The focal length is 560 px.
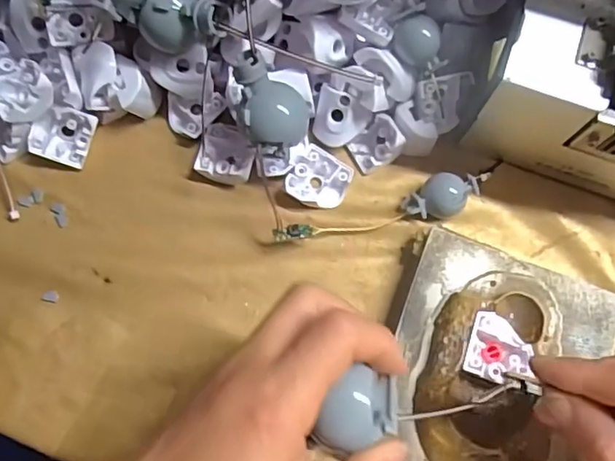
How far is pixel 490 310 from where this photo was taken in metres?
0.273

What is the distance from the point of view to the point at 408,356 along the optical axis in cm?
27.2

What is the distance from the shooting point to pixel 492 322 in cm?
27.0

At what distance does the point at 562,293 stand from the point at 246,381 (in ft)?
0.579

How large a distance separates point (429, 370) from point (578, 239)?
0.121 m

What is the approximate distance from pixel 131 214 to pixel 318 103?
12.3 centimetres

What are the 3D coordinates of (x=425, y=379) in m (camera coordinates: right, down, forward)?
(0.056, 0.071, 0.265)

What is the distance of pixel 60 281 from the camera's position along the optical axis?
0.303 m

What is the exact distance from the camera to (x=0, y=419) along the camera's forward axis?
284 millimetres

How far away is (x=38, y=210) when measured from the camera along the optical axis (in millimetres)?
314

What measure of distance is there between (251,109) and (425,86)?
0.327 feet

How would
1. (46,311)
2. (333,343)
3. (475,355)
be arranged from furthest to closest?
(46,311) → (475,355) → (333,343)

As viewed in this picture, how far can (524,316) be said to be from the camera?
10.97 inches

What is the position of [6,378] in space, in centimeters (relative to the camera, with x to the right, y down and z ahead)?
(-15.4, 7.6, 28.7)

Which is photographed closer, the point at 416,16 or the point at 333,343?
the point at 333,343

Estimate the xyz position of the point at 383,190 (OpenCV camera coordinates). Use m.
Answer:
(0.044, -0.023, 0.322)

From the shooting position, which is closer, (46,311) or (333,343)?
(333,343)

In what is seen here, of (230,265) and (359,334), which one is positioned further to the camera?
(230,265)

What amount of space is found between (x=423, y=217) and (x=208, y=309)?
126mm

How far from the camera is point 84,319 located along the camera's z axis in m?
0.296

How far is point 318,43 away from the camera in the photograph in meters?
0.295

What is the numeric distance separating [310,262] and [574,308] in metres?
0.137

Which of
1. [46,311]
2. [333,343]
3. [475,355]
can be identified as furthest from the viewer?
[46,311]
